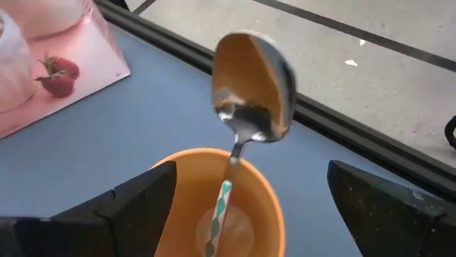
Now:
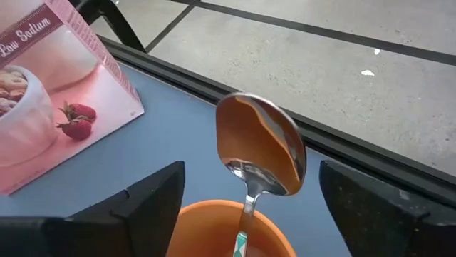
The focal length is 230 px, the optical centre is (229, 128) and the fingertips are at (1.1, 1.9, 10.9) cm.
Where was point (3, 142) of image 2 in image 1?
out of view
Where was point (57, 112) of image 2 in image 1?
[36, 64]
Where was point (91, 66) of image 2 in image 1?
[76, 16]
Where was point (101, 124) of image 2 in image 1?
[84, 82]
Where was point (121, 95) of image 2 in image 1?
[107, 53]
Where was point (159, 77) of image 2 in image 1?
[149, 41]
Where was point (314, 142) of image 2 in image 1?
[300, 114]
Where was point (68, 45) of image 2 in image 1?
out of view
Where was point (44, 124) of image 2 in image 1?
[21, 76]
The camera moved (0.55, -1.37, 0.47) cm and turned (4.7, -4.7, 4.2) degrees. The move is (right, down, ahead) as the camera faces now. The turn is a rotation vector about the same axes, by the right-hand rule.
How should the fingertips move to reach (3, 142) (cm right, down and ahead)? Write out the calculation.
Same point in image 1: out of view, so can't triangulate
Estimated depth ≈ 22.4 cm
Right of the camera ≈ -22.3 cm
Down from the camera ≈ 1.3 cm
From the fingertips = (right, down, depth) - fingertips = (-22.3, 1.3, 22.4) - (1.1, 1.9, 10.9) = (-23.4, -0.6, 11.5) cm
Between the fingers? no
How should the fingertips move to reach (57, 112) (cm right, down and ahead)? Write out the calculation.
Same point in image 1: (36, 64)
Lens distortion: small, but there's too little parallax to triangulate reliably
Estimated depth ≈ 23.3 cm
Right of the camera ≈ -17.7 cm
Down from the camera ≈ -1.7 cm
From the fingertips = (right, down, depth) - fingertips = (-17.7, -1.7, 23.3) - (1.1, 1.9, 10.9) = (-18.8, -3.6, 12.4) cm
Between the fingers? no
